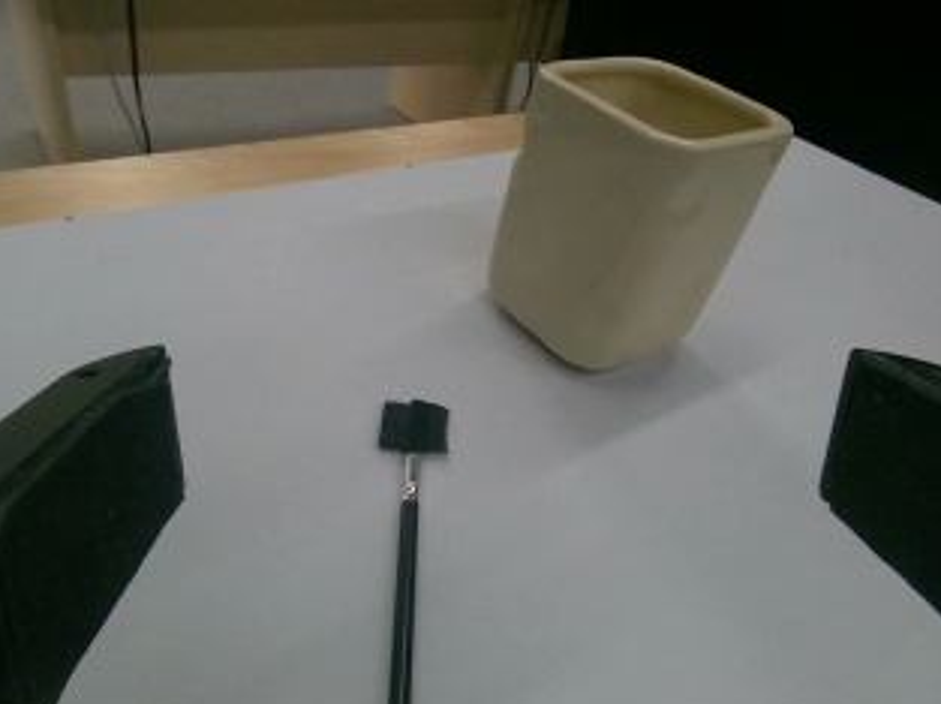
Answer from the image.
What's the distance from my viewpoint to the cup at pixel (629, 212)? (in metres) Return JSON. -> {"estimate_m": 0.232}
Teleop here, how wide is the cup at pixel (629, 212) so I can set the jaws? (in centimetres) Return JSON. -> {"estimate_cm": 9.7}
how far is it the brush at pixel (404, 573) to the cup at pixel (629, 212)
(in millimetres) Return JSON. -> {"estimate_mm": 145}
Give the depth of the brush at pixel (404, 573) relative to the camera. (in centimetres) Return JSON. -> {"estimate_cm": 19.7}
